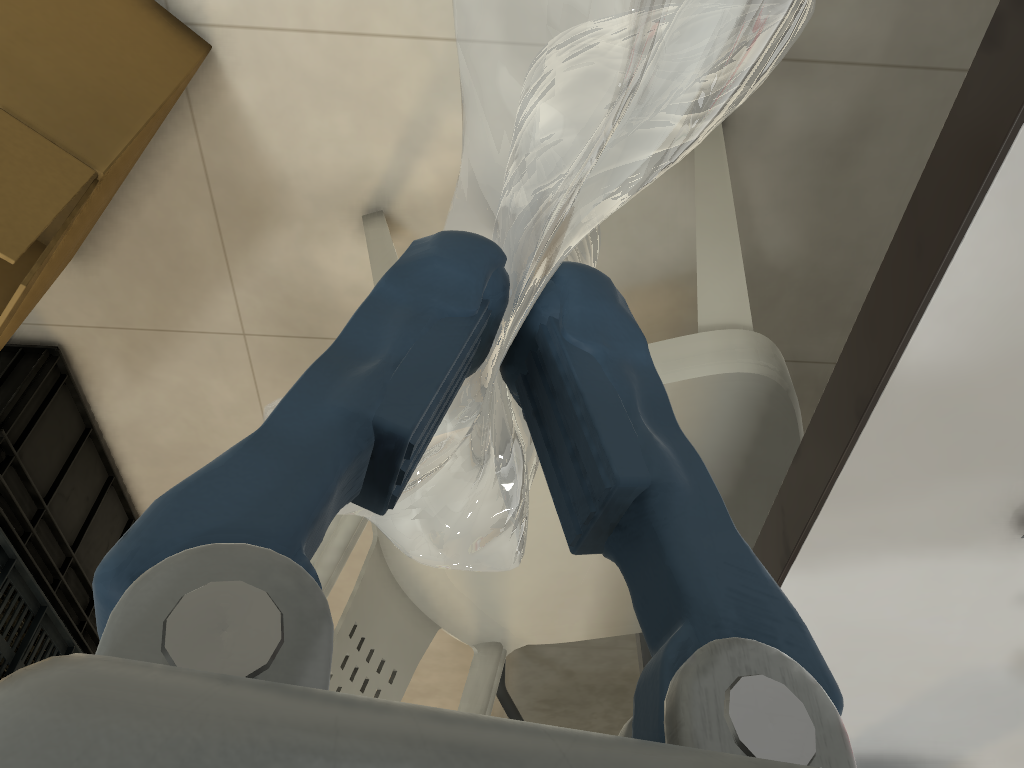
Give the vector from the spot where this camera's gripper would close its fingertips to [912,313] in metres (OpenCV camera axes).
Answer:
(0.103, -0.005, 0.072)

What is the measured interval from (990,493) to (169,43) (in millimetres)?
874

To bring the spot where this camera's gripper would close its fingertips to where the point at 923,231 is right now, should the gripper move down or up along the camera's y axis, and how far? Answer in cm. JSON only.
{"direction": "up", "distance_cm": 2.5}

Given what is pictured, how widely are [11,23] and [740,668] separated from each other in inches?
32.54

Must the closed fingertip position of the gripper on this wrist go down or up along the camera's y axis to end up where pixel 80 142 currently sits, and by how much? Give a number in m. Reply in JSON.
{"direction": "up", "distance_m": 0.192}

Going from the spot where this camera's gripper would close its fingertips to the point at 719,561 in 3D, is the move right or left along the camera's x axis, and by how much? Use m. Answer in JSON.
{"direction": "right", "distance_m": 0.025}

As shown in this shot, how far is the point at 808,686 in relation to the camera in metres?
0.076

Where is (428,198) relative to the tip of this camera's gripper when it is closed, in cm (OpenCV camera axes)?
(-10.9, -23.1, 88.5)

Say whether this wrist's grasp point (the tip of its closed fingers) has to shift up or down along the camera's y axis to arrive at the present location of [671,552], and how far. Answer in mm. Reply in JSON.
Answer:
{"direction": "down", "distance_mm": 32}

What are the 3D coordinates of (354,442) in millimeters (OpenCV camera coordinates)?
(-17, 6, 84)

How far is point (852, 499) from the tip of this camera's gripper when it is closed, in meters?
0.169

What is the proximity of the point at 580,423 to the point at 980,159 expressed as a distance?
0.131 metres

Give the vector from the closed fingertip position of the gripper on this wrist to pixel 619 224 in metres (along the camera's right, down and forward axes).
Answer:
(0.145, -0.201, 0.907)

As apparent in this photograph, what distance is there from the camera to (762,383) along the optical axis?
637mm

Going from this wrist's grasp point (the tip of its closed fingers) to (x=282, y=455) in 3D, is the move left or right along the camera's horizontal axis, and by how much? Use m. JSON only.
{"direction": "left", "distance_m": 0.023}

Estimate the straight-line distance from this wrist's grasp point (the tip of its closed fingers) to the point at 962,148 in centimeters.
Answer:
12.5

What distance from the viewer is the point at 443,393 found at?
94 millimetres

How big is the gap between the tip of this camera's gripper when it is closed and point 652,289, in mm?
1007

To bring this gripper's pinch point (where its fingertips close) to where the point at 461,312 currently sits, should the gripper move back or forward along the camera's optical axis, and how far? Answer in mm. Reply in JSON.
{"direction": "back", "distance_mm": 20}

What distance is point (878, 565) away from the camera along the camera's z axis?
26.6cm
